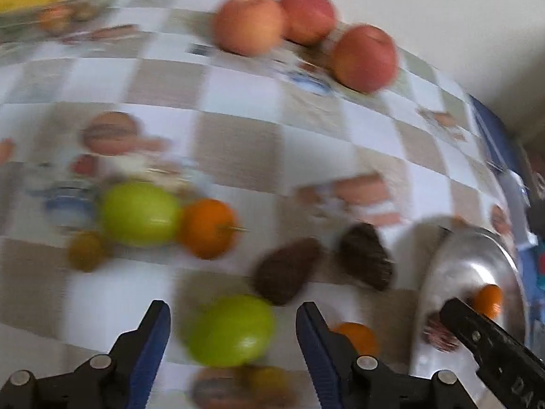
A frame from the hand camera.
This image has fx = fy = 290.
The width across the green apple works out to 0.05 metres.
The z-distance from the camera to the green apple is 0.14 metres.
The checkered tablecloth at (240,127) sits 0.21 metres from the camera.
